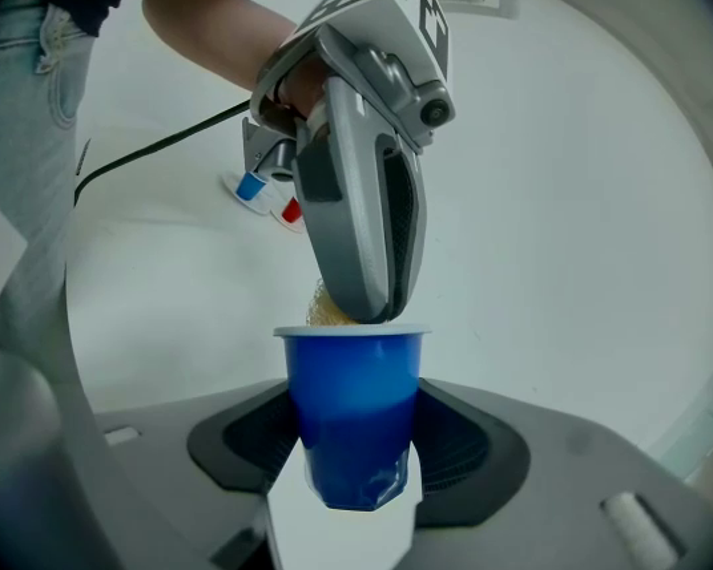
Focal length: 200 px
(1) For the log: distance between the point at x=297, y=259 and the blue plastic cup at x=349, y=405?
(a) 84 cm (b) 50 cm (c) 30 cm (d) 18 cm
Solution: b
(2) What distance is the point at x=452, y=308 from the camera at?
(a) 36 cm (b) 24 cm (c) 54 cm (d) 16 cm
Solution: c
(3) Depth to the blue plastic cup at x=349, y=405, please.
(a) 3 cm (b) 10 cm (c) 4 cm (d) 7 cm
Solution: d
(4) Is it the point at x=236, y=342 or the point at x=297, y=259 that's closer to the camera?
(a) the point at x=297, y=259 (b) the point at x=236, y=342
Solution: b
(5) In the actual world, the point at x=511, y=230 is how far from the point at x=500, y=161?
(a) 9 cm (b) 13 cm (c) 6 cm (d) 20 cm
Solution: d
